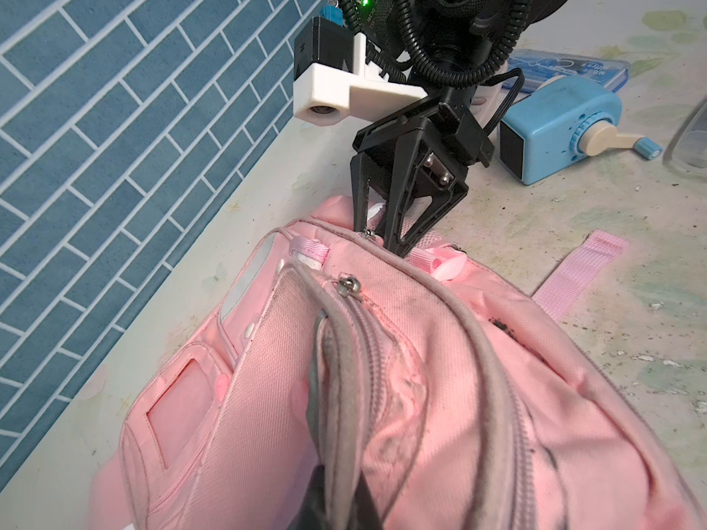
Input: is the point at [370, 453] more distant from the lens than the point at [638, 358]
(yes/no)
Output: no
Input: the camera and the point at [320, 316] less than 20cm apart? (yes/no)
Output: yes
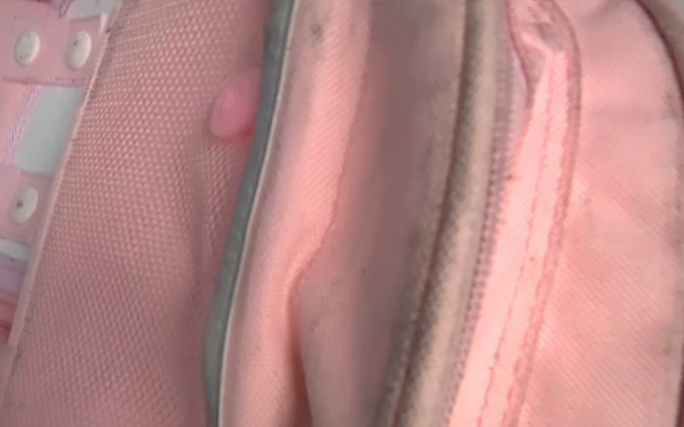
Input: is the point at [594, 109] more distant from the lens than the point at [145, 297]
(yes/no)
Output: no
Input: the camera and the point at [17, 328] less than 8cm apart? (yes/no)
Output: no
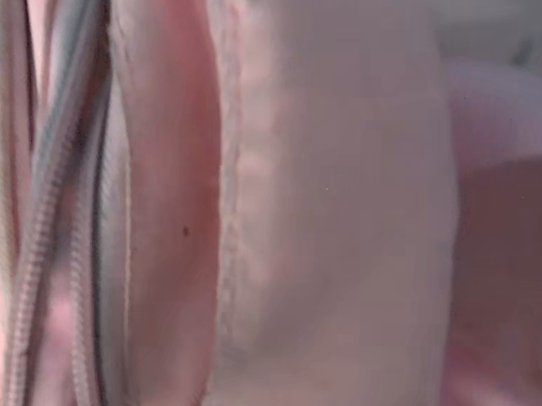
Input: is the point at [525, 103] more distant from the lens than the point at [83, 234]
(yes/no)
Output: yes
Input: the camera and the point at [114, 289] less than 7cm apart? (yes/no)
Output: no
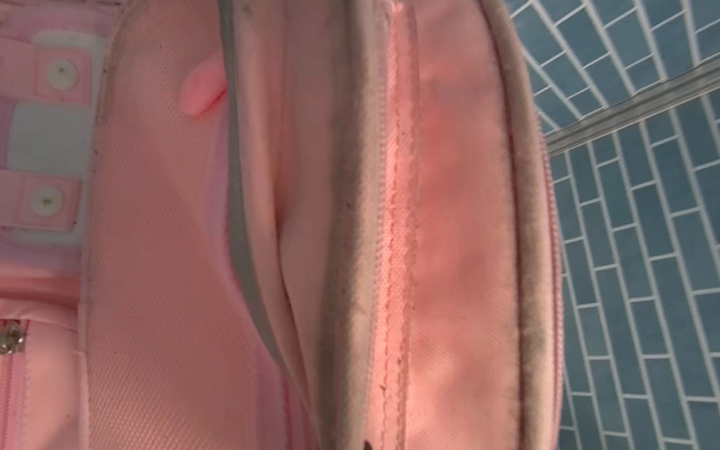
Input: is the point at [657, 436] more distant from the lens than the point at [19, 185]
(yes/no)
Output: yes
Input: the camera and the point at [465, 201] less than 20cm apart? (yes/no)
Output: yes
